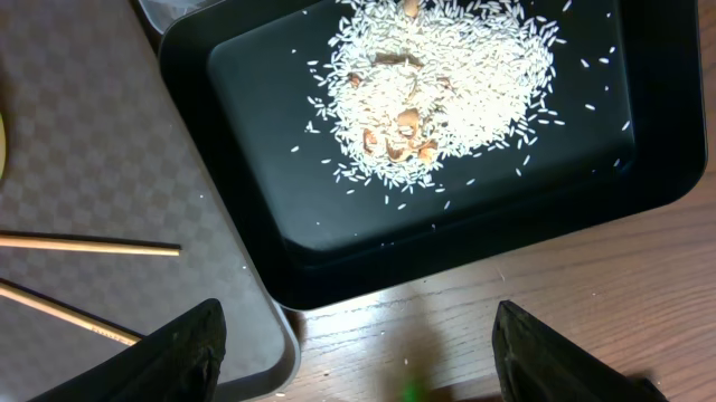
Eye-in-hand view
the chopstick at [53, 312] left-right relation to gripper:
left
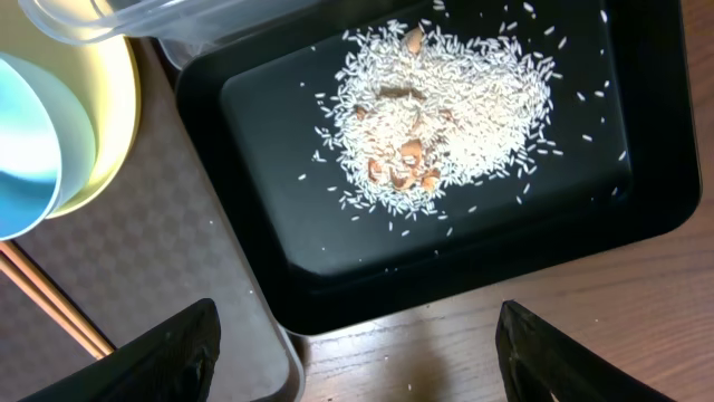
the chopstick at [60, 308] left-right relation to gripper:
left
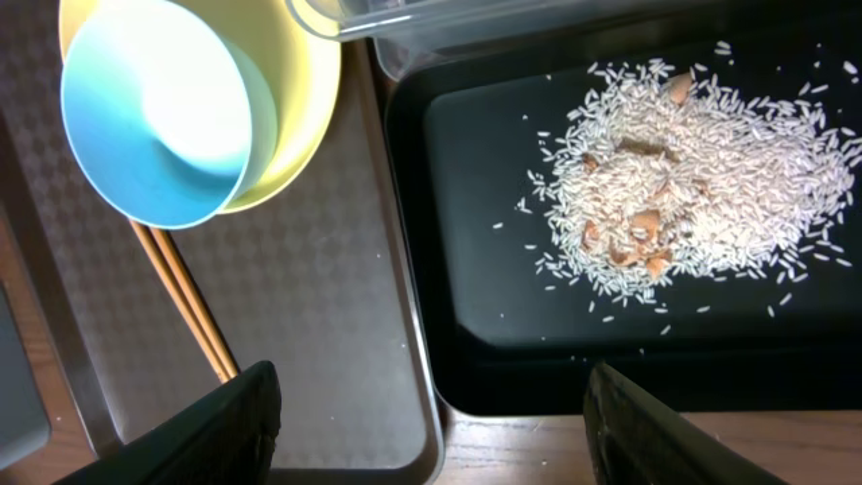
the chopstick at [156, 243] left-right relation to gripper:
left
